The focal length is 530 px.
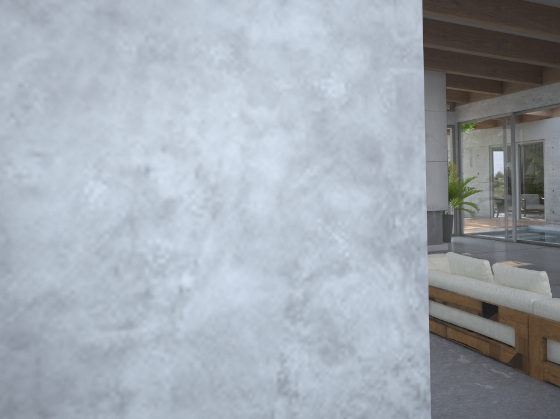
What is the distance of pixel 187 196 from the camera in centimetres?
56

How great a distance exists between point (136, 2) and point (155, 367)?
0.37 m

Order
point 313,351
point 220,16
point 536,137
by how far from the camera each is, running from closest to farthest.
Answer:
1. point 220,16
2. point 313,351
3. point 536,137

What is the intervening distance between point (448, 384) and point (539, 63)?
708 cm

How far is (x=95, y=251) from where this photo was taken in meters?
0.53

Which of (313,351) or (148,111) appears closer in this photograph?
(148,111)

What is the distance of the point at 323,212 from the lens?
61cm

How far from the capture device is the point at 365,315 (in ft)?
2.08

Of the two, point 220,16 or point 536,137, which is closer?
point 220,16

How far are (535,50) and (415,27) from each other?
9247 millimetres

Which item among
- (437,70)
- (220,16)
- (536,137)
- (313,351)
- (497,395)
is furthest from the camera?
(536,137)

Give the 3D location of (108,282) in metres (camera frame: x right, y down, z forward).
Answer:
(-0.17, 0.07, 0.54)

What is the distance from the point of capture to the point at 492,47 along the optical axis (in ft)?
27.4

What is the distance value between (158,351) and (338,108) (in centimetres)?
33

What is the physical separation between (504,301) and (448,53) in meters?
6.77

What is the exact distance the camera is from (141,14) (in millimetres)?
541

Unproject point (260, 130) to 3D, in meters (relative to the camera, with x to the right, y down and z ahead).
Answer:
(-0.02, -0.09, 0.58)

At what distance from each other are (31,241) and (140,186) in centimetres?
11

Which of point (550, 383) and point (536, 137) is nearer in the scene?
point (550, 383)

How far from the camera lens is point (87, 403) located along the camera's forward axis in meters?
0.54

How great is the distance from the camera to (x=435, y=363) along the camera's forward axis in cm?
391

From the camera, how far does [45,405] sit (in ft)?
1.72

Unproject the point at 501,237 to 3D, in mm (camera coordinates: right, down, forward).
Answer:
(4818, 608, 11552)
